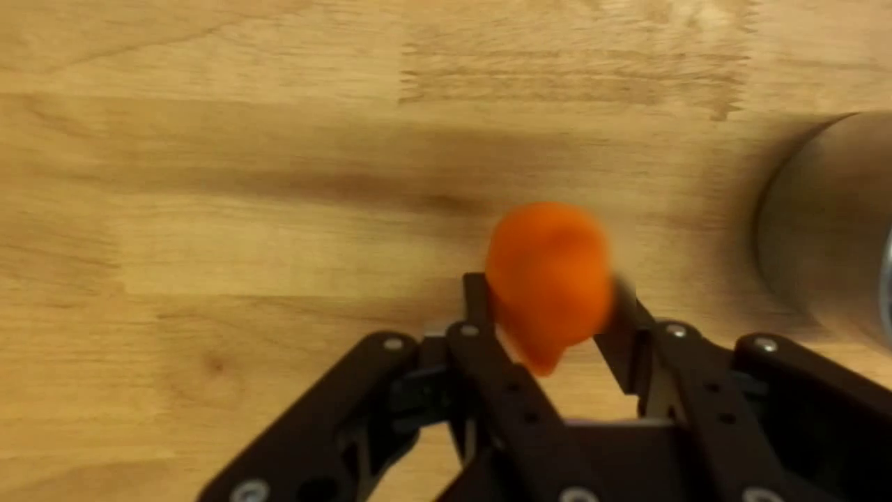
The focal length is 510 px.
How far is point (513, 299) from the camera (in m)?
0.155
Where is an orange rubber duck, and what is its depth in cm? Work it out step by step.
Location: (549, 279)
Edge pixels: (533, 204), (566, 347)
Size in the image = sqrt((566 - 533)^2 + (347 - 204)^2) = 147 px
True size: about 4.8 cm
Distance from the camera = focal length * true size / size in the image = 510 * 4.8 / 147 = 16.7 cm
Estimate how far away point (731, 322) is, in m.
0.225
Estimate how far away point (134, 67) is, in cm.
18.7
